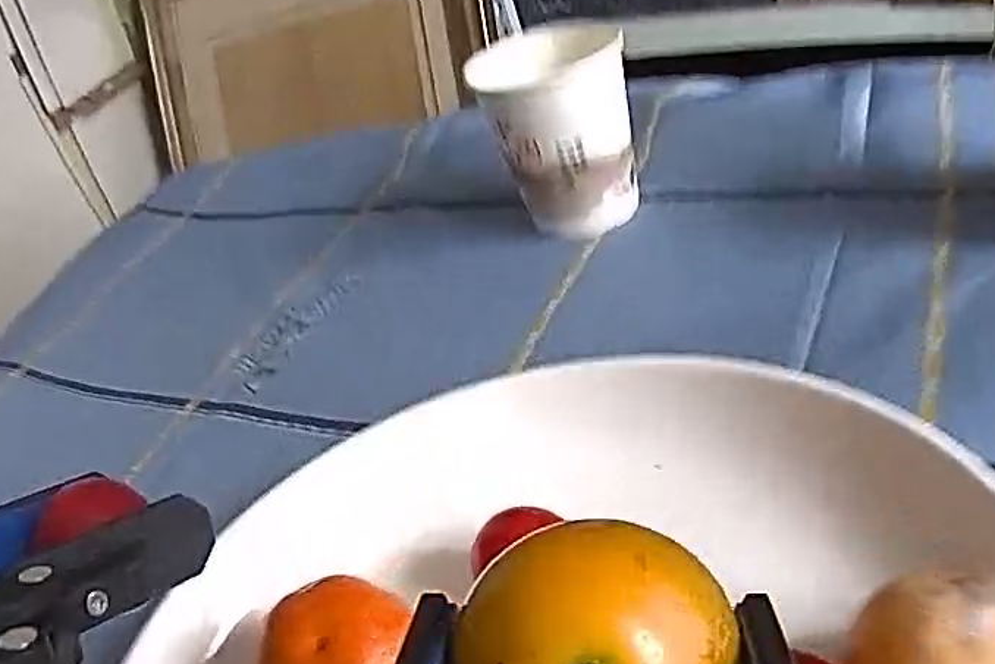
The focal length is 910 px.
nearer of the paper cup and the plate = the plate
the paper cup measured width = 5.8 cm
